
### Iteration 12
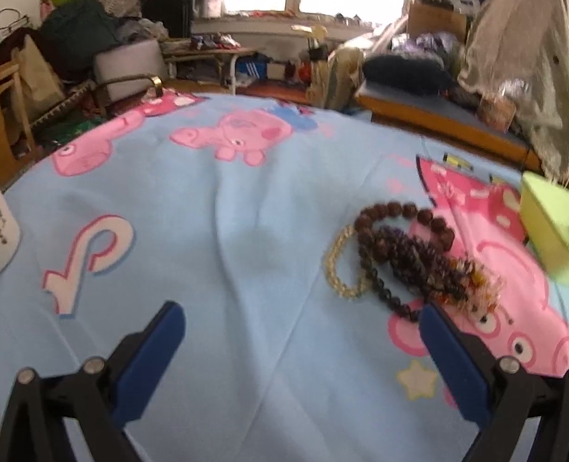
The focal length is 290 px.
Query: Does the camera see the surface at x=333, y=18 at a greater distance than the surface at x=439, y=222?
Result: Yes
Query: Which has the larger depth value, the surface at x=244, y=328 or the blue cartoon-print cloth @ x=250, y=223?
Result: The blue cartoon-print cloth @ x=250, y=223
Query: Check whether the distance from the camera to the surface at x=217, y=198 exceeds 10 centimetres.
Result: Yes
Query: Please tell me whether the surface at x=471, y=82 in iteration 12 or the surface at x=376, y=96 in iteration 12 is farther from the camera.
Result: The surface at x=471, y=82 in iteration 12

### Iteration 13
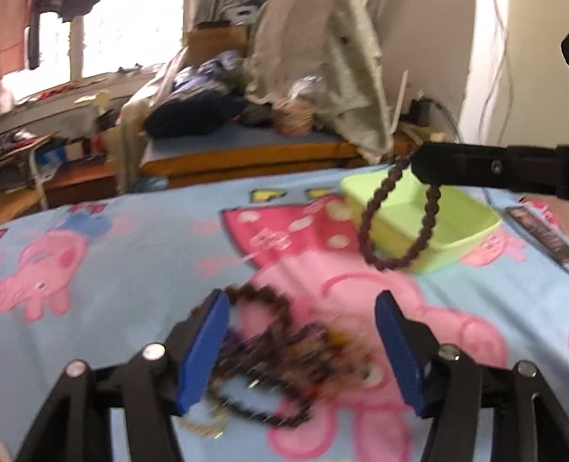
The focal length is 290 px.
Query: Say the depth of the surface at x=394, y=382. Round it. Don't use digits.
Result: Eighteen centimetres

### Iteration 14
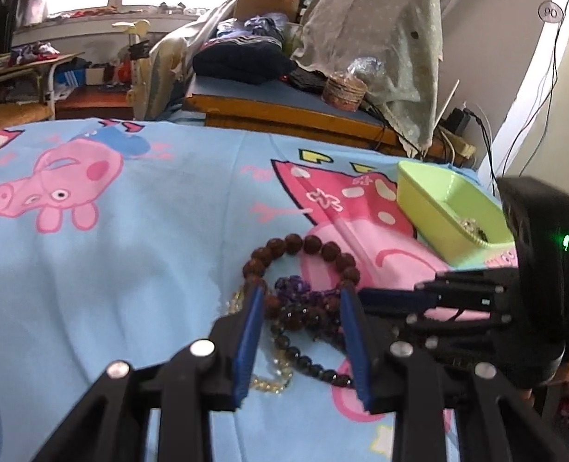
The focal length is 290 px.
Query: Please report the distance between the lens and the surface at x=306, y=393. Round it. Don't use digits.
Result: Fifteen centimetres
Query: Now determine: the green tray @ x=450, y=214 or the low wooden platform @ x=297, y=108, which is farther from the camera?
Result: The low wooden platform
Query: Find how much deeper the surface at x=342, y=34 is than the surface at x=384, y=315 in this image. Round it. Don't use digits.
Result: Forty-four centimetres

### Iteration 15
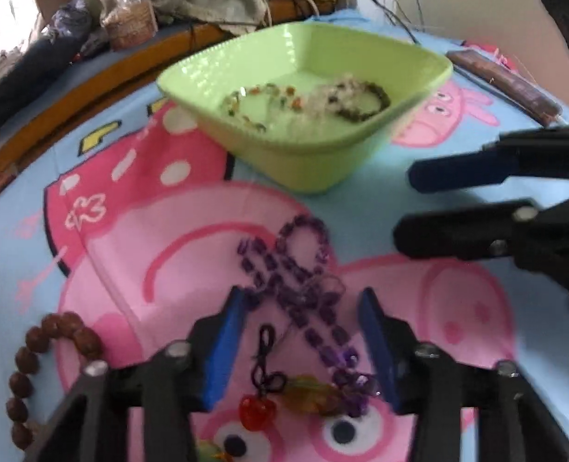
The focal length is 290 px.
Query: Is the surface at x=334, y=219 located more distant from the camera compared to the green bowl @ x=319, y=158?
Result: Yes
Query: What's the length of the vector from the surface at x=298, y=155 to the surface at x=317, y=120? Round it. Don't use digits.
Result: Ten centimetres
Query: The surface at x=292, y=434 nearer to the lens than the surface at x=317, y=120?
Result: Yes
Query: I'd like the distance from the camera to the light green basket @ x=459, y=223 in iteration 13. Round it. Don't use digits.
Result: Thirty-four centimetres
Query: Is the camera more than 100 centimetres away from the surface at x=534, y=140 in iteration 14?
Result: No
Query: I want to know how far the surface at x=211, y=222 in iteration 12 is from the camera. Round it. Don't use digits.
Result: Twenty-four centimetres
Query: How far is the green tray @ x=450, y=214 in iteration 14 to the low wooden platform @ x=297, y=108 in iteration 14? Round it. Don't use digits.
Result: Thirty-three centimetres
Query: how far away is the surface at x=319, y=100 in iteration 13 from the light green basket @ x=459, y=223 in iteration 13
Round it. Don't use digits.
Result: Thirty-eight centimetres
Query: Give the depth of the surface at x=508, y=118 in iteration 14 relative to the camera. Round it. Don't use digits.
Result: Fifty centimetres
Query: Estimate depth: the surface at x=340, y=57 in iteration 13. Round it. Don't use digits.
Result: Forty-nine centimetres
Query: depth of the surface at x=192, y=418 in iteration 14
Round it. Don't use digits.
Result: Five centimetres
